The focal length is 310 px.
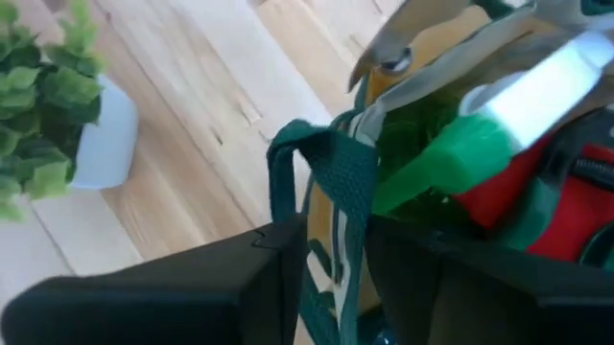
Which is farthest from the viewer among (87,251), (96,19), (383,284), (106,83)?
(96,19)

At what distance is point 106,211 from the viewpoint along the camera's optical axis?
9.00 inches

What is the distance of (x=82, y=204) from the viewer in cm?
22.8

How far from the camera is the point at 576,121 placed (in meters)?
0.111

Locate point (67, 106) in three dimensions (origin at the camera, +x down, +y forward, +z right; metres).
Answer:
(-0.031, 0.144, -0.111)

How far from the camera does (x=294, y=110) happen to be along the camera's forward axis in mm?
244

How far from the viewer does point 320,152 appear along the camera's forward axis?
3.76 inches

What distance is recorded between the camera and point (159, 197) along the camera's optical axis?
231 mm

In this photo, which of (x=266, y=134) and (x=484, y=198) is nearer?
(x=484, y=198)

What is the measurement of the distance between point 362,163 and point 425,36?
0.222 ft

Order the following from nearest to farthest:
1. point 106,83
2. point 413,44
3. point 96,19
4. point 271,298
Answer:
point 271,298, point 413,44, point 106,83, point 96,19

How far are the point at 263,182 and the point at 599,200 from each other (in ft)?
0.612

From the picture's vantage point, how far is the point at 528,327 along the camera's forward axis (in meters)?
0.040

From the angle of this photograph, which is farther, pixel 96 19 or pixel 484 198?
pixel 96 19

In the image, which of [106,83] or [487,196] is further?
[106,83]

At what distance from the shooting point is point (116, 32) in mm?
245

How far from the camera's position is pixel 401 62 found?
0.409 feet

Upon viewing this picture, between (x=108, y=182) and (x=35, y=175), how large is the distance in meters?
0.074

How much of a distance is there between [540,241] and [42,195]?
21.2cm

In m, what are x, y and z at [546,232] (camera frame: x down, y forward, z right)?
(0.024, 0.127, 0.098)

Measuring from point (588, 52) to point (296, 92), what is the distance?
183 mm

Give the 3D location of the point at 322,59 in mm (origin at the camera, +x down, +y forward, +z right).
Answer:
(-92, 250, 12)

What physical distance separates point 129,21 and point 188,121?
3.76 inches
